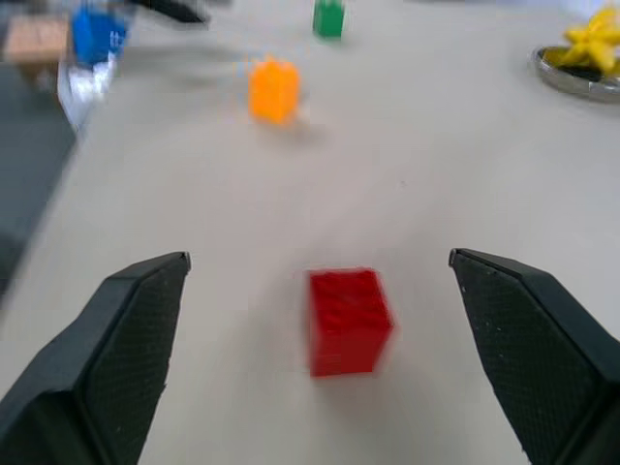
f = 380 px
> Measuring distance in pixels from the image's bottom edge, which of the red cube seen at (352, 325) or the orange-yellow cube seen at (274, 79) is closer?
The red cube
> If the camera fired its flash, would the red cube seen at (352, 325) catch less of that light than the green cube seen at (327, 21)?
No
